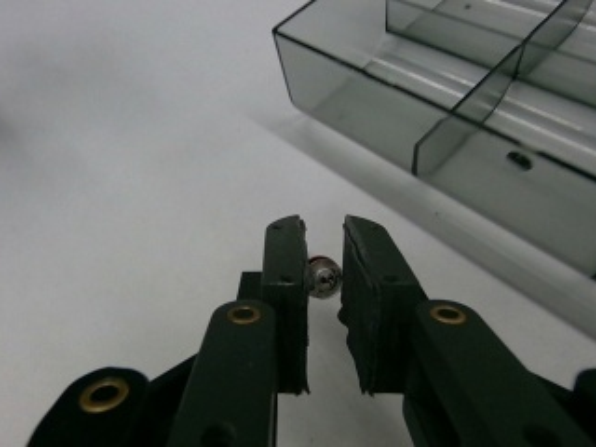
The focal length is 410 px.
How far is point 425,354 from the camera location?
0.206ft

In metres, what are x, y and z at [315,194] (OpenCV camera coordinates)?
(0.007, -0.011, 0.154)

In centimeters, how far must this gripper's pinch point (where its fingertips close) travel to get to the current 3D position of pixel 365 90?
5.0

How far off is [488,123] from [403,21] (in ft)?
0.207

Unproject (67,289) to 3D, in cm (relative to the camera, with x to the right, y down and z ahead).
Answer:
(-8.7, 2.5, 15.0)

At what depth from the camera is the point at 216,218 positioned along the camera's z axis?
0.511 feet

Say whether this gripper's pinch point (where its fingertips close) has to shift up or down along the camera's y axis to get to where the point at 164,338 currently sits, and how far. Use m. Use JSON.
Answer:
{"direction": "down", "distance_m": 0.032}

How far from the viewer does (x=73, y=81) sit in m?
0.227

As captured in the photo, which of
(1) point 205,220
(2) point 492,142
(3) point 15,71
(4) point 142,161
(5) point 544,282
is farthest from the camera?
(3) point 15,71

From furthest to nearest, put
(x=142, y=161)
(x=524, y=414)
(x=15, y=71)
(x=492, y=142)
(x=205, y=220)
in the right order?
(x=15, y=71)
(x=142, y=161)
(x=205, y=220)
(x=492, y=142)
(x=524, y=414)

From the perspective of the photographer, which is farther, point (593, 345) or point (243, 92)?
point (243, 92)

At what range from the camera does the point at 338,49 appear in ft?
0.548

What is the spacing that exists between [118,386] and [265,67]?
0.176 metres

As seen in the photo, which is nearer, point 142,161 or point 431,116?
point 431,116

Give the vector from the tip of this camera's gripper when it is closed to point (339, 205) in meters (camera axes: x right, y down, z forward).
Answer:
(0.009, -0.013, 0.037)

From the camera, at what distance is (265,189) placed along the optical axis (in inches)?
6.28

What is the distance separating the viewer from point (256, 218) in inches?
6.01

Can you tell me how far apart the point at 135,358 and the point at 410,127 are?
0.375 ft

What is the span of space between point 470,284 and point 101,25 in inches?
10.51

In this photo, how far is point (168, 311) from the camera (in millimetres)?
138

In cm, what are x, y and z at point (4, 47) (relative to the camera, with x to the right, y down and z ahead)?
(-19.8, -11.9, 26.6)

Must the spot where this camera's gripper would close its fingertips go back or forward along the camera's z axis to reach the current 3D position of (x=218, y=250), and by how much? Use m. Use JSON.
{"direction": "forward", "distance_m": 0.035}

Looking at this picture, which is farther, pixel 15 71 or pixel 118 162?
pixel 15 71

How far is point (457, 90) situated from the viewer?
0.166m

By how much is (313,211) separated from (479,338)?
0.093 metres

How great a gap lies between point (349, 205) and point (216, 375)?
103mm

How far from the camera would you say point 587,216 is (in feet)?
0.320
